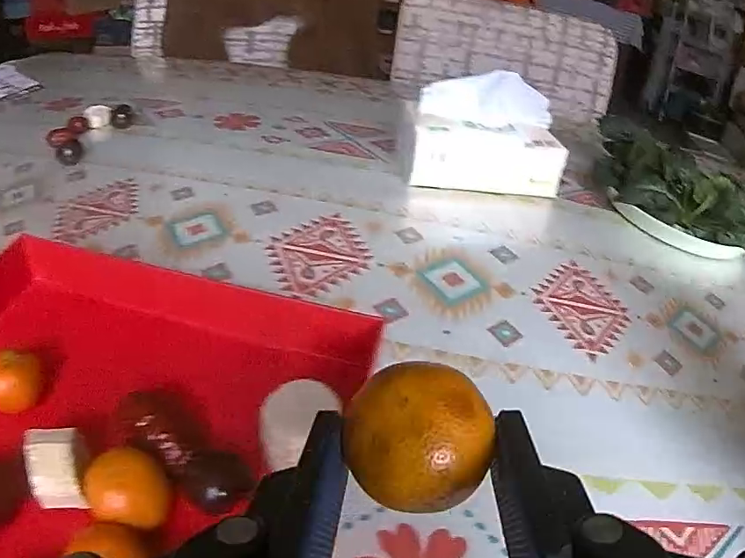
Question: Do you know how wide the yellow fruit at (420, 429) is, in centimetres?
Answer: 3.1 cm.

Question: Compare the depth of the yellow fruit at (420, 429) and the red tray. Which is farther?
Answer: The red tray.

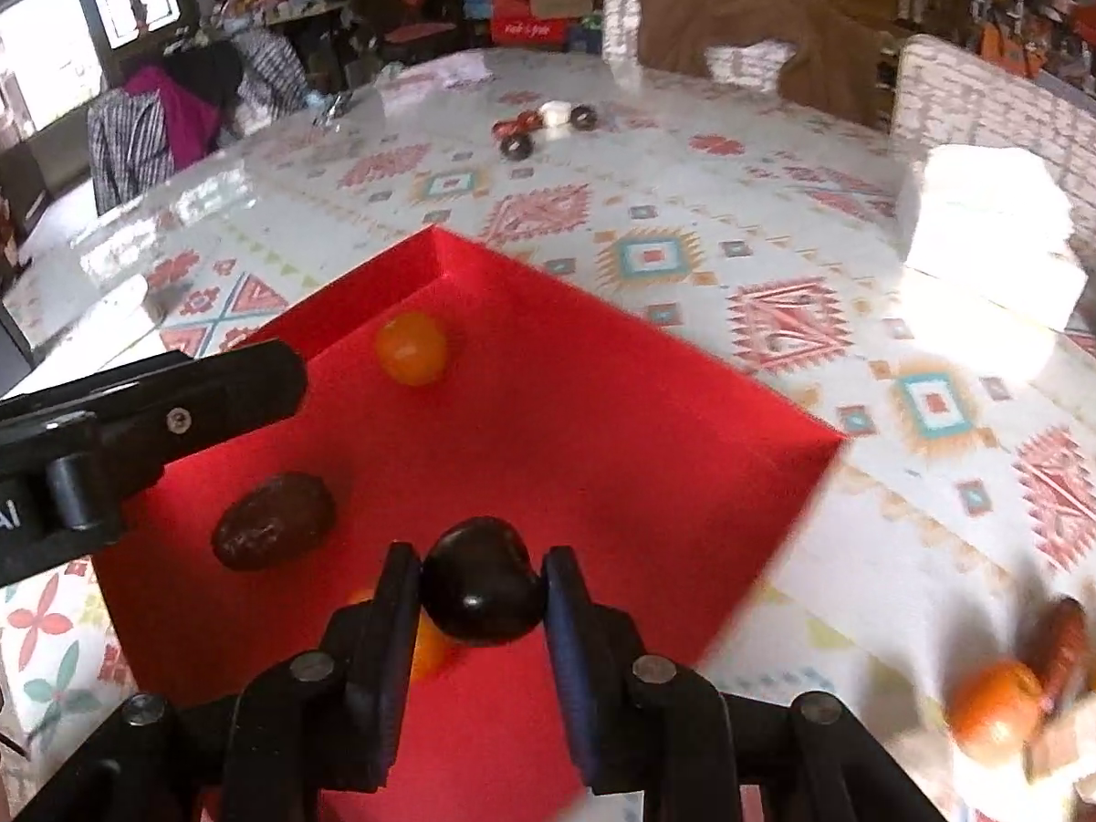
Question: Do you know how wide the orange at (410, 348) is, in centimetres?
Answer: 3.1 cm.

